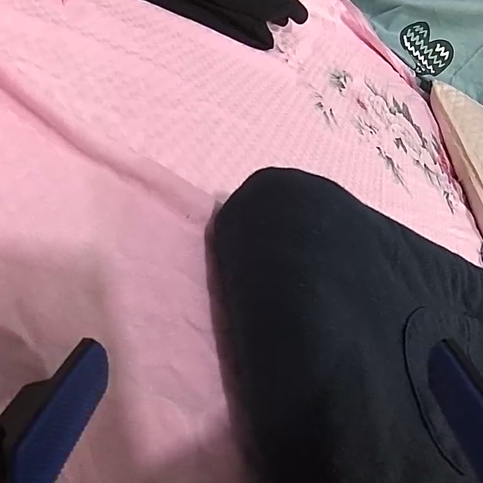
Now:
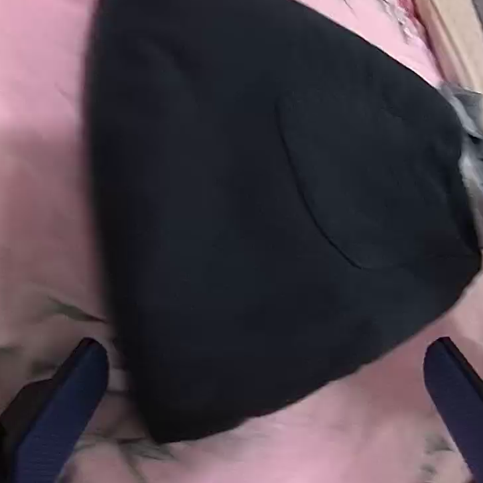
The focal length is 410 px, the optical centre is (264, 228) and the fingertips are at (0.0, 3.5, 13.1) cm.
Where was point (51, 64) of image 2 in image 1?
[176, 291]
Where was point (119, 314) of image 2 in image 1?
out of view
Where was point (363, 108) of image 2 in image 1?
[454, 318]
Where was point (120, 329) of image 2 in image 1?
out of view
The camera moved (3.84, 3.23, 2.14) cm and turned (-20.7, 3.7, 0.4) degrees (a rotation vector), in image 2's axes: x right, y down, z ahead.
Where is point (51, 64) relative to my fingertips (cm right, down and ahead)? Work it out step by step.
Match in image 1: (176, 291)
Lens distortion: too large to triangulate
Depth ≈ 13.7 cm
Right of the camera ≈ -8.4 cm
Down from the camera ≈ -6.5 cm
From the fingertips = (right, down, depth) - fingertips = (-8.4, -6.5, 13.7) - (0.0, 3.5, 13.1) = (-8.4, -10.0, 0.6) cm
Would the fingertips close on that exact spot? no
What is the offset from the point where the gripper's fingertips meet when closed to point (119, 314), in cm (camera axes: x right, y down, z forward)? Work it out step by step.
Match in image 1: out of view, so can't triangulate
Depth ≈ 11.4 cm
Right of the camera ≈ -4.3 cm
Down from the camera ≈ 2.6 cm
From the fingertips = (right, down, depth) - fingertips = (-4.3, 2.6, 11.4) - (0.0, 3.5, 13.1) = (-4.3, -0.9, -1.7) cm
Would the fingertips close on that exact spot? maybe
